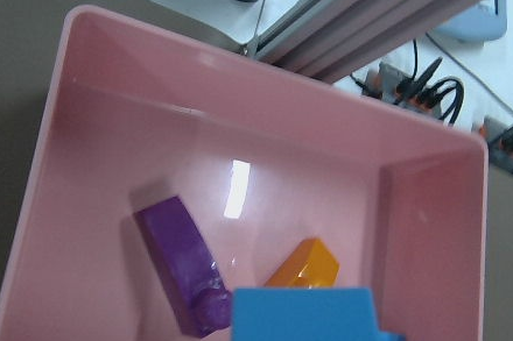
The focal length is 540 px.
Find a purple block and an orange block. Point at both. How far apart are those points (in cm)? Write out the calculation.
Purple block: at (198, 295), depth ≈ 35.9 cm
Orange block: at (311, 267), depth ≈ 41.9 cm
Offset across the image ≈ 8.1 cm
Depth offset = 41.9 - 35.9 = 6.0 cm
Distance = √(offset across the image² + depth offset²) = √(8.1² + 6.0²) = 10.1 cm
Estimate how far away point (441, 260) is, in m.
0.437
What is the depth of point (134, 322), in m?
0.382
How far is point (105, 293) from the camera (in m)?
0.376
